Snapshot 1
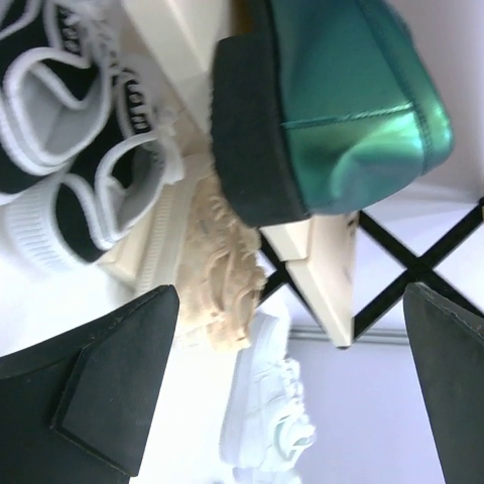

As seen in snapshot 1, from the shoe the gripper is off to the left.
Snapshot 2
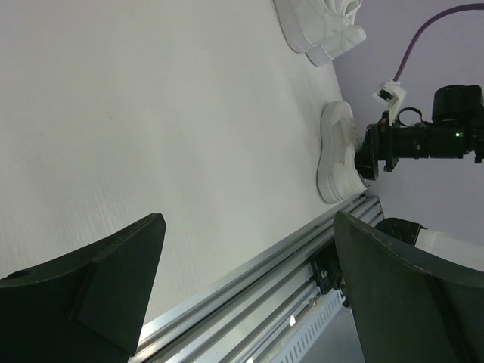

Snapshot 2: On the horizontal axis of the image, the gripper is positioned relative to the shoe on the left.
